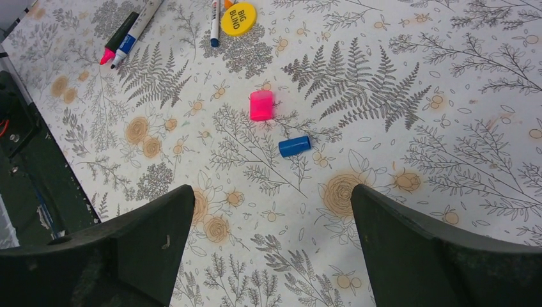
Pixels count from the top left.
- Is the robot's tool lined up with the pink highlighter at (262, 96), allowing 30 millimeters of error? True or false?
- false
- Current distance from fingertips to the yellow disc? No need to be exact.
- approximately 300 millimeters
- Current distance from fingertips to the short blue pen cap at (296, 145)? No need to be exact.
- approximately 136 millimeters
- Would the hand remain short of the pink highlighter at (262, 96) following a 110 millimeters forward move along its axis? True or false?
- true
